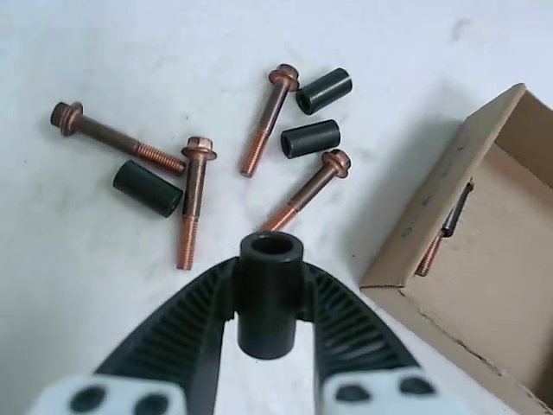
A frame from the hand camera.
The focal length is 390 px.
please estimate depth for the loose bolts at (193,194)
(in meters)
0.222 m from the camera.
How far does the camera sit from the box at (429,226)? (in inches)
The box at (429,226) sits about 8.1 in away.
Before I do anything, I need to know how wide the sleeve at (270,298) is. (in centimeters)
Close to 2.2 cm.
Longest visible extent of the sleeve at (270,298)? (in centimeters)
close to 4.2 cm
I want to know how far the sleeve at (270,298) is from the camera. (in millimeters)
About 120 mm.
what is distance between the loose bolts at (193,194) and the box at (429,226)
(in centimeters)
Approximately 13.0 cm.
